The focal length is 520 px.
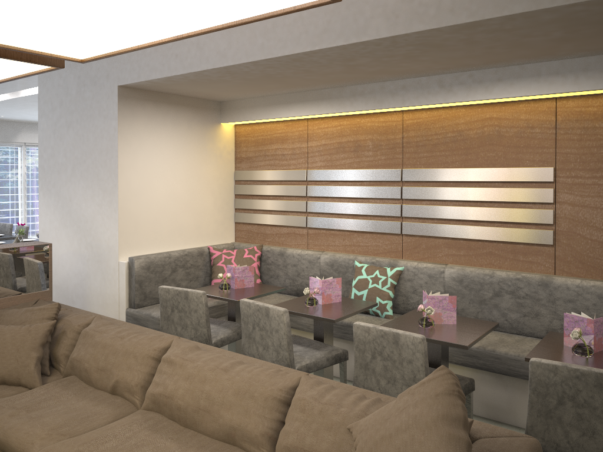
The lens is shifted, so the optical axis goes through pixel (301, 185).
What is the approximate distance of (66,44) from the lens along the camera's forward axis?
1711 mm

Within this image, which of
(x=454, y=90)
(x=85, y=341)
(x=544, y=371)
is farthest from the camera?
(x=454, y=90)

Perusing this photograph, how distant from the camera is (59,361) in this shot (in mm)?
2871

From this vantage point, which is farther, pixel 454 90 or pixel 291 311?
pixel 454 90

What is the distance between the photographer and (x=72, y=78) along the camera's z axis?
443 centimetres

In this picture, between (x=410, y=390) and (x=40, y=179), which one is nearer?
(x=410, y=390)

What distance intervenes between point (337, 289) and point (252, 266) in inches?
30.2

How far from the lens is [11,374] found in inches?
105

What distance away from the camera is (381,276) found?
12.5 ft

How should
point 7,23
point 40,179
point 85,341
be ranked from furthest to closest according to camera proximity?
1. point 40,179
2. point 85,341
3. point 7,23

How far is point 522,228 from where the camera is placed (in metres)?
3.47

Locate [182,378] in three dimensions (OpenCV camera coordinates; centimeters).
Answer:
(-52, 85, 228)

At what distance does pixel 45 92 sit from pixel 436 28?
3.70m

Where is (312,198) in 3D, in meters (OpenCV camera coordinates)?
(0.09, 0.11, 4.51)

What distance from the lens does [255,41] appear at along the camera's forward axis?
3.17m

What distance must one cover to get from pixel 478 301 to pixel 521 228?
56 centimetres

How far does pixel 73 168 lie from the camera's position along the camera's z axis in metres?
4.43

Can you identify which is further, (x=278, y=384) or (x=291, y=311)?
(x=291, y=311)

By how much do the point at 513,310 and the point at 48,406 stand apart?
107 inches

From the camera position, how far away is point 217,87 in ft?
13.5

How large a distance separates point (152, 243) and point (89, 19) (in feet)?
10.1

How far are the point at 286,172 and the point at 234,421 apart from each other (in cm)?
281

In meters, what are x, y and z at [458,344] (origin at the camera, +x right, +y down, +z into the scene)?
(0.77, 0.78, 2.54)
